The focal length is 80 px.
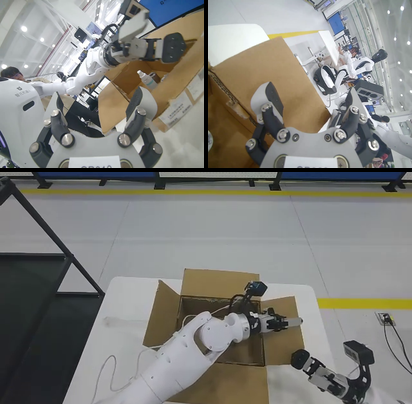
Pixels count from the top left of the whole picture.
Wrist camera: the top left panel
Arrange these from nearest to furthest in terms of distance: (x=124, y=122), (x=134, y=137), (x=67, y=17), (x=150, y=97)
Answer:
1. (x=134, y=137)
2. (x=150, y=97)
3. (x=124, y=122)
4. (x=67, y=17)

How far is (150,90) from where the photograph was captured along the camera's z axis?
382 mm

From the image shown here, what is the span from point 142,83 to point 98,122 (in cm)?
89.2

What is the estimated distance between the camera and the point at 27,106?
0.331m

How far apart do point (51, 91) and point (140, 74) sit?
0.557 m

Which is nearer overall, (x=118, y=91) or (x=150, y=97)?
(x=150, y=97)

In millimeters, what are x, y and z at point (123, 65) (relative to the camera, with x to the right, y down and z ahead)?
(146, -115, 475)

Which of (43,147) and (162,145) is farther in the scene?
(162,145)

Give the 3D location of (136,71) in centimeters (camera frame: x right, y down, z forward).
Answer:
(23.0, -8.1, 47.8)

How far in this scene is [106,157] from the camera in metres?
0.050

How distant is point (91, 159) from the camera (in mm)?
49

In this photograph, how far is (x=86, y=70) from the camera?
0.336m

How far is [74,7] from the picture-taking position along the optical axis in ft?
10.874

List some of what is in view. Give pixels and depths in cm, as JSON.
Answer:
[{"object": "dark-capped container", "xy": [155, 76], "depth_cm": 36.1}, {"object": "box", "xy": [175, 83], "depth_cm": 17.1}, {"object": "white spray bottle", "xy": [147, 80], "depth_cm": 32.2}]

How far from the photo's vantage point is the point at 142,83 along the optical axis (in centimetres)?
47.8

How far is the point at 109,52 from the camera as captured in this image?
21.9 cm

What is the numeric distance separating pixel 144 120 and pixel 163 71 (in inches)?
17.72

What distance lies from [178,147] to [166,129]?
0.180ft
